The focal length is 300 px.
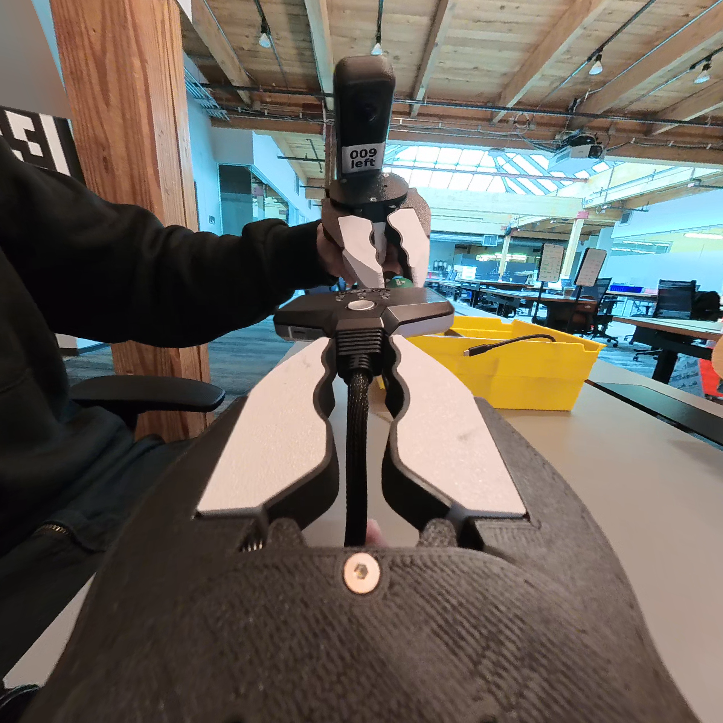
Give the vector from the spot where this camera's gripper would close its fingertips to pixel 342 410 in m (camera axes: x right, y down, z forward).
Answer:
(-0.025, 0.071, 0.245)

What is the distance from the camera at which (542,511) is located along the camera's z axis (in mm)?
63

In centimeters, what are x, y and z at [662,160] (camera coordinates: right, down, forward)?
(470.0, -313.6, 473.5)

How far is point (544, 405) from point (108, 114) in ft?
3.310

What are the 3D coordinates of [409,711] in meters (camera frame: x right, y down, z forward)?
(0.006, 0.043, 0.037)

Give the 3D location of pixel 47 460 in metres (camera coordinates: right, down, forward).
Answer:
(-0.270, 0.085, 0.260)

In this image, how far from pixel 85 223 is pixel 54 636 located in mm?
382

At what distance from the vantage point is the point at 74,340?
2.610 metres

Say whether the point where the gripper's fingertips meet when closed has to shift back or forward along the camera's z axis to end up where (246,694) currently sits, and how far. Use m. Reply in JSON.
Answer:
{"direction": "back", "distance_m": 0.106}

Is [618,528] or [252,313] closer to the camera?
[618,528]

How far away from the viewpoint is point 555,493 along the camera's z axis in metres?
0.066

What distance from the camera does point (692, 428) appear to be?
41.1cm

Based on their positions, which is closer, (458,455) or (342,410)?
(458,455)

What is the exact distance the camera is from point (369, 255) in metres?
0.234

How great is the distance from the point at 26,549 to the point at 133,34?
901 millimetres

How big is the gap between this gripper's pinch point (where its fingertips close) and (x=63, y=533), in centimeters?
29.1

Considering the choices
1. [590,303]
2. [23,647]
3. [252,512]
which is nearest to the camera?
[252,512]

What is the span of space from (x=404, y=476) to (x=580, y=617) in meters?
0.036

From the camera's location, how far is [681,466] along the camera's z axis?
0.320 metres

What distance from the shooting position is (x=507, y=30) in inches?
127.06

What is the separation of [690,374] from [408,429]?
302.6 cm

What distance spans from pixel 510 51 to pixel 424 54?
0.988m

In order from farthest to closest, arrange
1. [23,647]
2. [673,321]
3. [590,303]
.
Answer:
[590,303] > [673,321] > [23,647]

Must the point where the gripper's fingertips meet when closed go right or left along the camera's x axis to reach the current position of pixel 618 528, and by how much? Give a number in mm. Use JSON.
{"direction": "right", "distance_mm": 196}

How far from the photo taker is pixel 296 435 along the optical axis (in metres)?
0.080

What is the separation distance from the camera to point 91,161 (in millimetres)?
667

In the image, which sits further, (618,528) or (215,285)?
(215,285)
